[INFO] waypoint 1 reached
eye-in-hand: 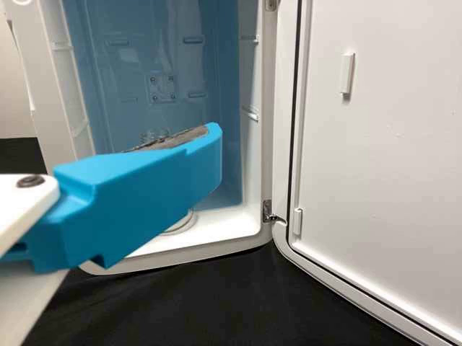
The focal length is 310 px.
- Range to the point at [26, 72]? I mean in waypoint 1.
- About 0.298 metres.
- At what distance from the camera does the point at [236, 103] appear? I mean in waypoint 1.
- About 0.457 metres.
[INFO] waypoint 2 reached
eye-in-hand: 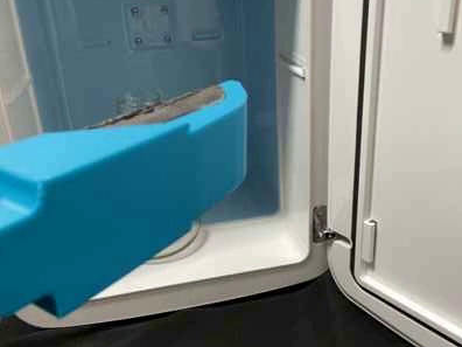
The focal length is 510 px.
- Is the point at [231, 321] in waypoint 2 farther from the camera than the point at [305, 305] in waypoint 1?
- Yes.
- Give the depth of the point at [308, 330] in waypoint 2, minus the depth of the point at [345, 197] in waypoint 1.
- 0.072 metres.
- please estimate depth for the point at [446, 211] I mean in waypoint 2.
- About 0.317 metres.
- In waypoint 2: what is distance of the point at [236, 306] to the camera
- About 0.426 metres.
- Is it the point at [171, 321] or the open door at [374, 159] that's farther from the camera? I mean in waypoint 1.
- The point at [171, 321].
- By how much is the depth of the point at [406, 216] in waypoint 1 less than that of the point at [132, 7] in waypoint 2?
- 0.246 metres.
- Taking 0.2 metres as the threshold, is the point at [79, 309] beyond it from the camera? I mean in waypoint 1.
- Yes.
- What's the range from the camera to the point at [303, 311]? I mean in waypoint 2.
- About 0.413 metres.
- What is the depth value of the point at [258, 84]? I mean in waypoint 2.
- About 0.505 metres.
